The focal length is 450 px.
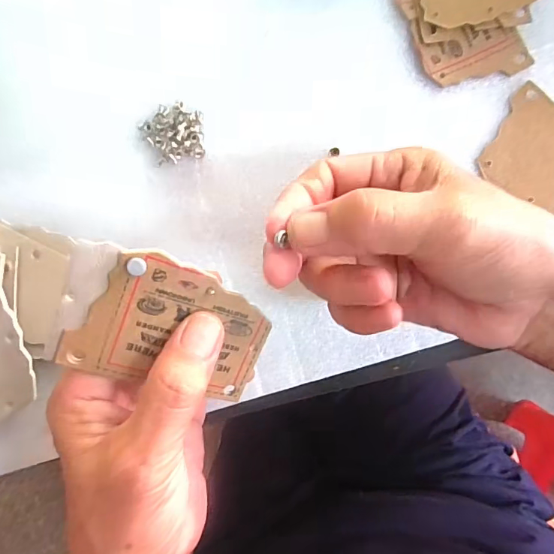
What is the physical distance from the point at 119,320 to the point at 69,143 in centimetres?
12.7

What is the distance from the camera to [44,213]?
0.830 feet

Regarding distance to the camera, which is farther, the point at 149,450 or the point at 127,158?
the point at 127,158

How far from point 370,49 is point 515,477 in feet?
1.202

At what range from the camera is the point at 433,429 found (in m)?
0.387

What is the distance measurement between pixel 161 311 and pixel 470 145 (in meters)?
0.192

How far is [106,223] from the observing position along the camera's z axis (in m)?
0.255

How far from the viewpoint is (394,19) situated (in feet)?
0.878

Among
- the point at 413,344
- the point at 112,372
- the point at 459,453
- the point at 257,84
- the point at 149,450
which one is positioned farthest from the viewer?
the point at 459,453

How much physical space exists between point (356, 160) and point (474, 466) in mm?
312

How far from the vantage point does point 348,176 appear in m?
0.198

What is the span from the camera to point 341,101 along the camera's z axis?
0.271 metres

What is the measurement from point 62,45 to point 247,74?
9.6 cm

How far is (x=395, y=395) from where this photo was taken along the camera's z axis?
38.9 centimetres

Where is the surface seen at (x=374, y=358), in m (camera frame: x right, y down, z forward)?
(0.053, 0.045, 0.242)

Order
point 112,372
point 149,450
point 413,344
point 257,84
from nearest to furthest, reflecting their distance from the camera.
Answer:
1. point 149,450
2. point 112,372
3. point 413,344
4. point 257,84

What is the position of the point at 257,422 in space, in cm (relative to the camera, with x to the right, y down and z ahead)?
(-1.8, 13.0, 38.9)

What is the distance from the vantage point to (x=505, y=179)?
25.3 cm

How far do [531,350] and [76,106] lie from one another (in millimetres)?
255

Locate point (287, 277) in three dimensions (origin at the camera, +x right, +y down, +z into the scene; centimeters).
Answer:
(0.4, 0.1, 18.2)

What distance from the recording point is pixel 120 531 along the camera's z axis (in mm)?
160

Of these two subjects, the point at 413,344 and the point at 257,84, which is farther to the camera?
the point at 257,84

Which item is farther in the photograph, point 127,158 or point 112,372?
point 127,158
